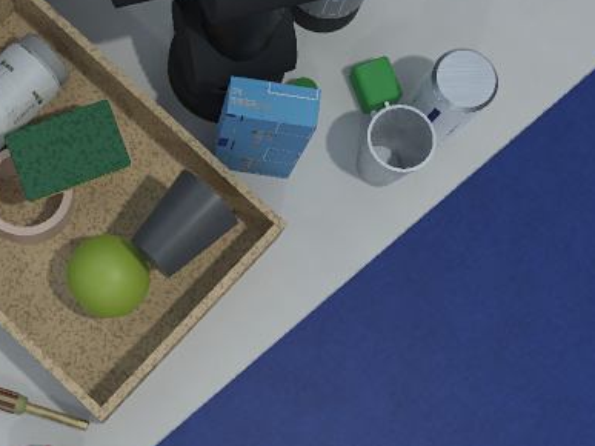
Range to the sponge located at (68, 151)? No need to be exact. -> 1039 mm
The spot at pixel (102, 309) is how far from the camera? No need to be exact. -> 1031 mm
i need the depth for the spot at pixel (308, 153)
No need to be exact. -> 1162 mm
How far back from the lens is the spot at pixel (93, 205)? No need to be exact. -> 1112 mm
